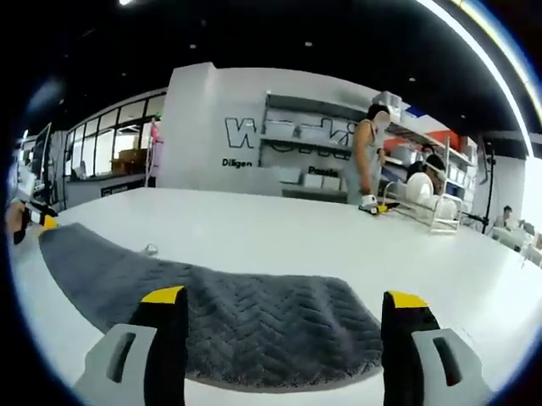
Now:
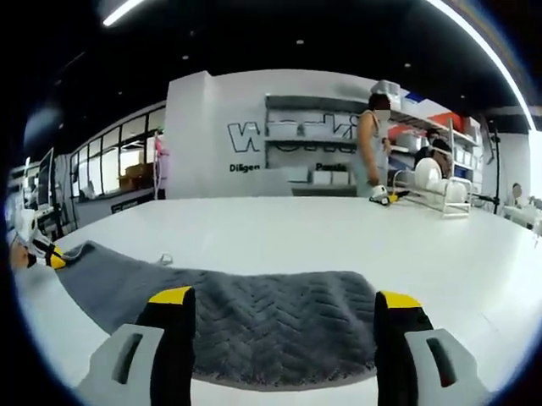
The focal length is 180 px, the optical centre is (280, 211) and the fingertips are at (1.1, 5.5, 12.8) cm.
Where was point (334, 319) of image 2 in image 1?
[318, 324]
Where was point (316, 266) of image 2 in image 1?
[300, 269]
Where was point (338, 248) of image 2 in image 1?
[324, 253]
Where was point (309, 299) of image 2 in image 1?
[293, 302]
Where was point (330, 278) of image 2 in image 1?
[315, 283]
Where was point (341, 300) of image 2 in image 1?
[325, 306]
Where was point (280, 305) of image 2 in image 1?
[264, 307]
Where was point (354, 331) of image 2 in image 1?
[337, 337]
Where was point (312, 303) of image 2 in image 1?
[295, 306]
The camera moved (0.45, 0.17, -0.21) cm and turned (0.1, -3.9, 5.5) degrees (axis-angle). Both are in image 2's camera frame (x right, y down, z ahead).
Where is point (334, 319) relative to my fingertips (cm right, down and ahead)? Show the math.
In image 1: (318, 324)
Lens distortion: too large to triangulate
Estimated depth: about 16.0 cm
Right of the camera: about 5.7 cm
Down from the camera: about 11.5 cm
From the fingertips = (right, down, depth) - fingertips = (5.7, 11.5, 16.0) - (1.1, 5.5, 12.8) = (4.6, 6.0, 3.2) cm
Would the fingertips close on that exact spot? no
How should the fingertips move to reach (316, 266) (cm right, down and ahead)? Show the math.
In image 1: (300, 269)
Lens distortion: small
With the camera's turn undone = (300, 269) rotated by (-0.1, 3.9, -5.5) degrees = (318, 267)
Disparity in x = 318 - 316 = 2 px, too small to triangulate
Estimated depth: about 29.7 cm
Right of the camera: about 6.1 cm
Down from the camera: about 9.5 cm
From the fingertips = (right, down, depth) - fingertips = (6.1, 9.5, 29.7) - (1.1, 5.5, 12.8) = (5.0, 4.0, 16.9) cm
Would the fingertips close on that exact spot? no
